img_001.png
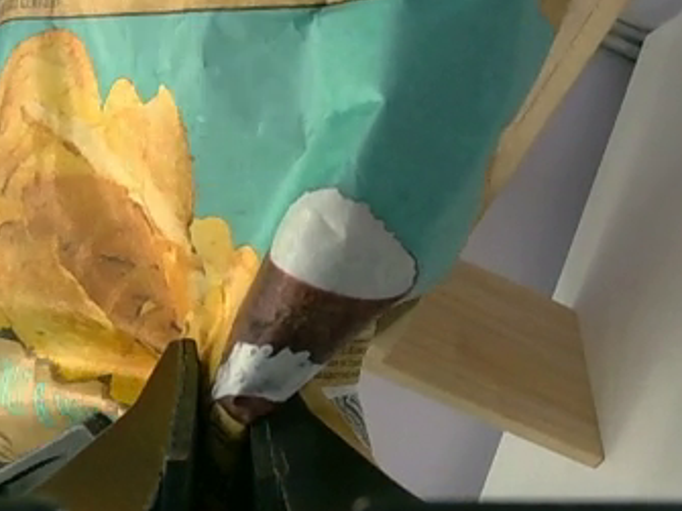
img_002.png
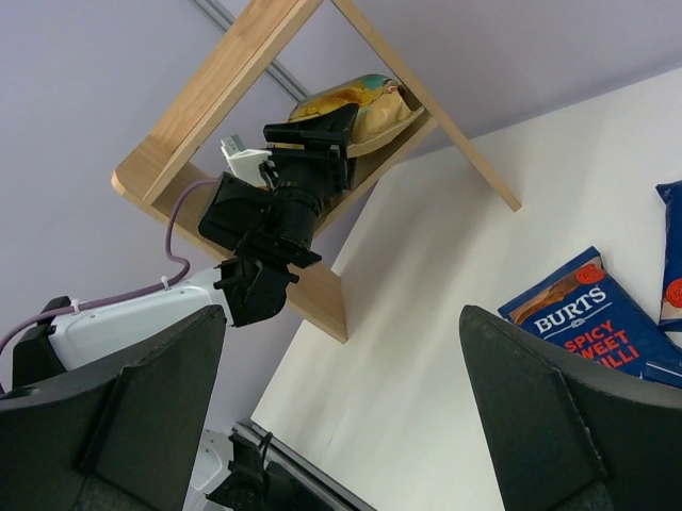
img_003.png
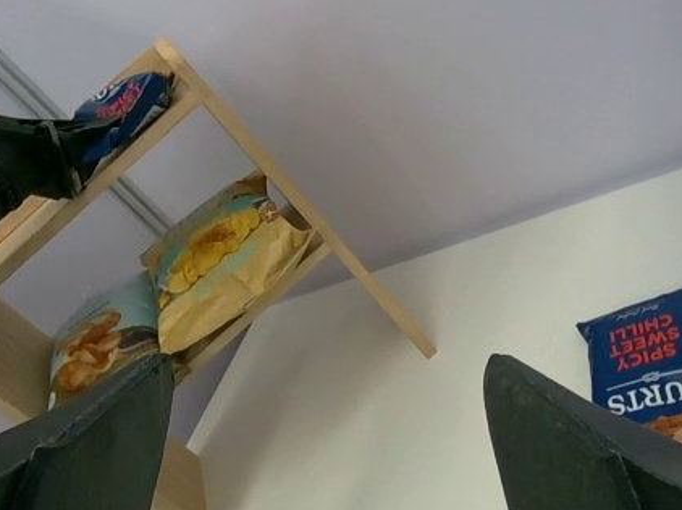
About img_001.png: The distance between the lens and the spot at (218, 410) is 109 mm.
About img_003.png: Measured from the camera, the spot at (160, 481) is 811 mm away.
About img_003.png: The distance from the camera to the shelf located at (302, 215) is 687 mm.
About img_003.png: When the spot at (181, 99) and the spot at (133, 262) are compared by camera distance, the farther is the spot at (133, 262).
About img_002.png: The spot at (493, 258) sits 632 mm from the camera.
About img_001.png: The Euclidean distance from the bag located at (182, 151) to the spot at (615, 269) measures 727 mm.
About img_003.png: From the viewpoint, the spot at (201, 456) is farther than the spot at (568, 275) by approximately 225 mm.
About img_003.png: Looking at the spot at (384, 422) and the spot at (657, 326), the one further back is the spot at (384, 422).
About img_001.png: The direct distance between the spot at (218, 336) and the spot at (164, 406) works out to 18 mm.
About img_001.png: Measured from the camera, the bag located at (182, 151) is 132 mm away.
